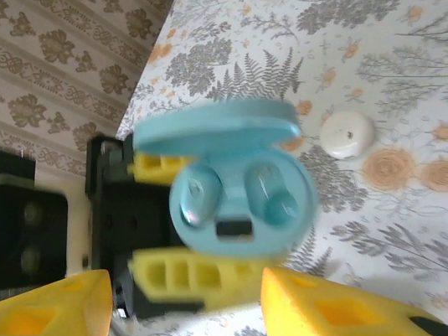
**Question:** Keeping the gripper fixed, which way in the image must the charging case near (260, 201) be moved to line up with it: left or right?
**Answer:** left

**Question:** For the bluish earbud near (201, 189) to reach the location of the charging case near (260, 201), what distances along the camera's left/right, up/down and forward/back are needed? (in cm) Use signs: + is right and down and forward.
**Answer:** 2.2, 0.4, -0.5

